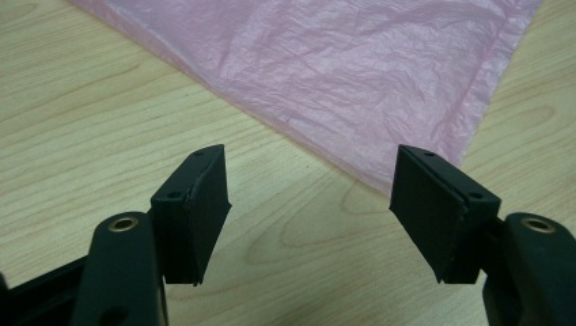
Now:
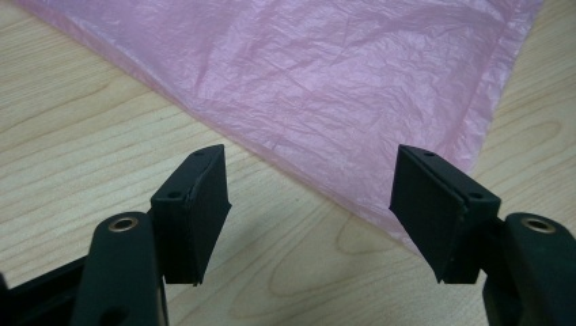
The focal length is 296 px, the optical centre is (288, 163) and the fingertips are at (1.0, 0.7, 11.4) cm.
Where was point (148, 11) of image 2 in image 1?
[176, 2]
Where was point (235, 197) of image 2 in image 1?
[252, 163]
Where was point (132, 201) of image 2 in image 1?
[160, 163]
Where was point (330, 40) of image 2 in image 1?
[341, 30]
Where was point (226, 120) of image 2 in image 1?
[245, 97]
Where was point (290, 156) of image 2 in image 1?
[302, 129]
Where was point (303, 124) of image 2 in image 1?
[315, 101]
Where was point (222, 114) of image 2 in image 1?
[241, 92]
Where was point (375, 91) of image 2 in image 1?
[381, 75]
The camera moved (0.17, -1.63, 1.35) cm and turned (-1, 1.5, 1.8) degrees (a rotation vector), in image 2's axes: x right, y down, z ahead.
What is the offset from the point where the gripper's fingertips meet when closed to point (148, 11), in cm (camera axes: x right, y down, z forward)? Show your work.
Same point in image 1: (176, 2)
Lens distortion: small
With the camera's turn undone = (176, 2) rotated by (1, -1.5, -1.8) degrees = (161, -3)
Shift in y = -3 − 11 = -14 px
Pixels from centre = -3 − 163 = -166 px
Depth = (focal length × move down − pixels from centre × move ahead) ÷ shift = (296 × (-1.63) − (-166) × 1.35) ÷ (-14) = (-482.48 − (-224.1)) ÷ (-14) = -258.38 ÷ (-14) = 18.5 cm
Right of the camera = (x − centre x) × depth ÷ focal length = (148 − 288) × 18.5 ÷ 296 = -8.8 cm
Down from the camera = (y − centre y) × depth ÷ focal length = (11 − 163) × 18.5 ÷ 296 = -9.5 cm
Offset = (right, down, depth) − fingertips = (-8.8, -9.5, 18.5) − (1.0, 0.7, 11.4) = (-9.8, -10.2, 7.1) cm
Between the fingers? no
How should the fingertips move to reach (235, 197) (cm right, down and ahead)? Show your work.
Same point in image 1: (252, 163)
Lens distortion: small
With the camera's turn undone = (252, 163) rotated by (1, -1.5, -1.8) degrees = (244, 159)
Shift in y = 159 − 197 = -38 px
Pixels from centre = 159 − 163 = -4 px
Depth = (focal length × move down − pixels from centre × move ahead) ÷ shift = (296 × (-1.63) − (-4) × 1.35) ÷ (-38) = (-482.48 − (-5.4)) ÷ (-38) = -477.08 ÷ (-38) = 12.6 cm
Right of the camera = (x − centre x) × depth ÷ focal length = (235 − 288) × 12.6 ÷ 296 = -2.3 cm
Down from the camera = (y − centre y) × depth ÷ focal length = (197 − 163) × 12.6 ÷ 296 = 1.4 cm
Offset = (right, down, depth) − fingertips = (-2.3, 1.4, 12.6) − (1.0, 0.7, 11.4) = (-3.3, 0.7, 1.2) cm
Between the fingers? maybe
